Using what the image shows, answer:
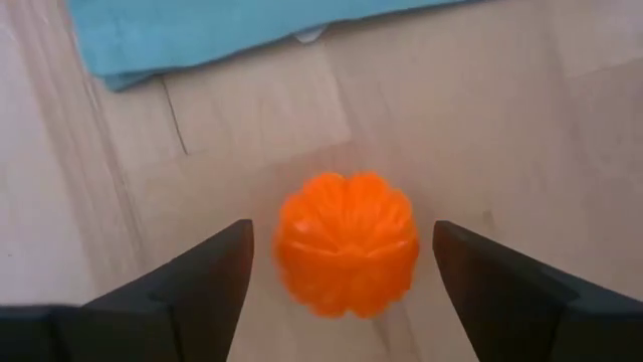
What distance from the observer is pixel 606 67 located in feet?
0.445

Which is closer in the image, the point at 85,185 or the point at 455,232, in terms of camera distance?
the point at 455,232

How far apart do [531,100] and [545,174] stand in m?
0.032

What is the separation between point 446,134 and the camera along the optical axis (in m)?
0.136

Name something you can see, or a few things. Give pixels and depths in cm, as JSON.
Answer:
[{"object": "orange fruit", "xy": [347, 241], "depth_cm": 10.1}, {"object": "bare desk", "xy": [522, 121], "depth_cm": 13.6}]

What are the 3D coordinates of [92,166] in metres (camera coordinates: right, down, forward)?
(-0.097, -0.006, 0.137)

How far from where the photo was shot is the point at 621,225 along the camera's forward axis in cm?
13.6

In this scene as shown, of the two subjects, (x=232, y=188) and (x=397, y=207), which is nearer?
(x=397, y=207)

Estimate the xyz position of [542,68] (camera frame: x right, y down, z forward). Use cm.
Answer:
(9.3, -4.6, 13.6)

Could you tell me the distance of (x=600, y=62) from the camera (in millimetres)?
136

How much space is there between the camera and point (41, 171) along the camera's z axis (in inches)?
5.43

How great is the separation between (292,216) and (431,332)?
82 mm

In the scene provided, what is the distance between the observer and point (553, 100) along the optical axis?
0.446 feet

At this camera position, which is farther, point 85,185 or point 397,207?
point 85,185

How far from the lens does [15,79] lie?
0.451ft

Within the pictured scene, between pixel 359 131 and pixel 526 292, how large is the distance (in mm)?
87

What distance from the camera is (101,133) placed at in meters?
0.137

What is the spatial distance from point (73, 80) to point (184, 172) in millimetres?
61
